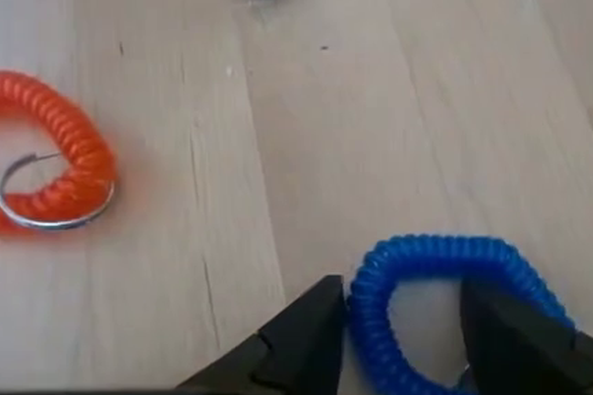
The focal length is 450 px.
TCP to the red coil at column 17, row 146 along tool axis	1.0 cm
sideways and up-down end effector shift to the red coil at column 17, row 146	9.4 cm left and 3.5 cm up
